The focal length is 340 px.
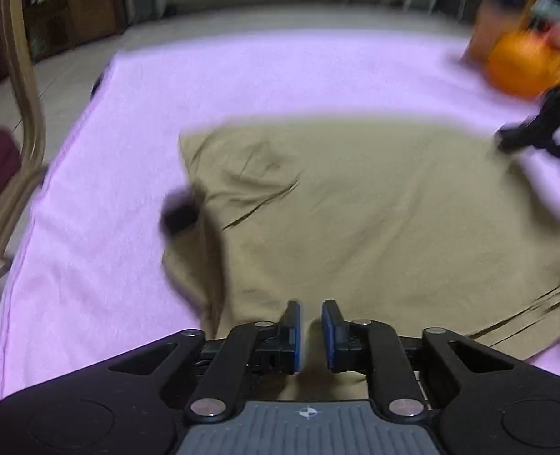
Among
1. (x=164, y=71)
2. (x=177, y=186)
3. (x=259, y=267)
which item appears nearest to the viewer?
(x=259, y=267)

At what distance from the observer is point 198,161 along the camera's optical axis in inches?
7.85

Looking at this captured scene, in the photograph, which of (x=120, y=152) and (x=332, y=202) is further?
(x=120, y=152)

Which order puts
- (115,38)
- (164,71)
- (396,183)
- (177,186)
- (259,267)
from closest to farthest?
(259,267) < (396,183) < (177,186) < (164,71) < (115,38)

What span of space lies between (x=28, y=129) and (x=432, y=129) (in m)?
0.413

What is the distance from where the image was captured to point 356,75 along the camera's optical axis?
1.211 feet

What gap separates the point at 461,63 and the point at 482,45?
5.2cm

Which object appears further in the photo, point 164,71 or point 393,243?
point 164,71

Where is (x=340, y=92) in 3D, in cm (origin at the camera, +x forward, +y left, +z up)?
(33.8, -6.3, 14.4)

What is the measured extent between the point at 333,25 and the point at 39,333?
1.860m

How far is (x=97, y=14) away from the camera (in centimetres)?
150.1

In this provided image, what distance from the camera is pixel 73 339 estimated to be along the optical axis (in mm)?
170

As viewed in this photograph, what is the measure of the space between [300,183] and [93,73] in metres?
1.578

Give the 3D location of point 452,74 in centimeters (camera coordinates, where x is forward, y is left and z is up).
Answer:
(39.0, -23.3, 21.3)

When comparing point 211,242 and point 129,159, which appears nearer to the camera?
point 211,242

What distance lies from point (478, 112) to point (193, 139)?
1.036ft

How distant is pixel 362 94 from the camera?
0.338m

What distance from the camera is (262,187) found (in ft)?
0.624

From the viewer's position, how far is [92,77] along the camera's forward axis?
127.3 centimetres

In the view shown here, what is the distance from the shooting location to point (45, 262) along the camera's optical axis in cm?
20.6

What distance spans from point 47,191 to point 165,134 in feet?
0.409

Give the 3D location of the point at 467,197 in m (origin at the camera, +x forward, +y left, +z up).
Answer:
(0.193, -0.120, 0.020)

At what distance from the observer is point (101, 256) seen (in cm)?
20.9
